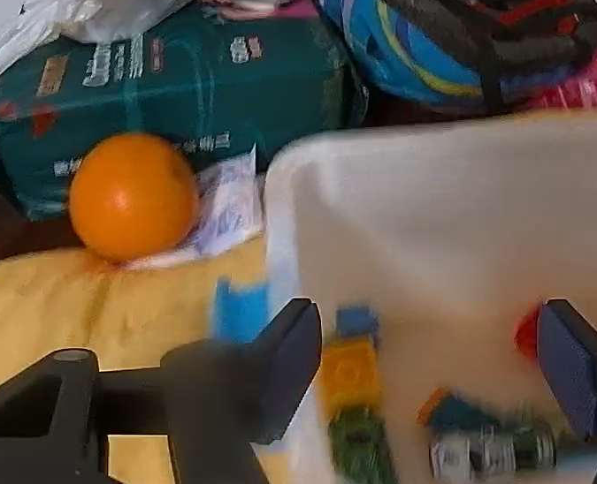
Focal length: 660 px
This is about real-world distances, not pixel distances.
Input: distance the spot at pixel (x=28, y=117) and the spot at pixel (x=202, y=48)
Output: approx. 0.136 m
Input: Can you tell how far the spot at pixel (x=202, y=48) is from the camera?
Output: approx. 0.461 m
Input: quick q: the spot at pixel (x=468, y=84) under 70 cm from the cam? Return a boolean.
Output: true
